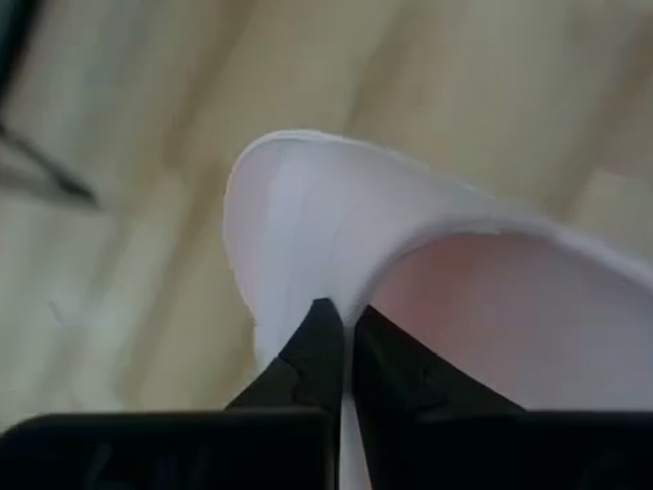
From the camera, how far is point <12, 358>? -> 0.392 m
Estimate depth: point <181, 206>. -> 0.330 m
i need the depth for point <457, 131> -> 0.255 m
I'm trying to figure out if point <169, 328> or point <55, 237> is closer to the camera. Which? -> point <169, 328>
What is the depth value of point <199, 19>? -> 0.342 m
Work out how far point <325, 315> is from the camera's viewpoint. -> 0.096 m
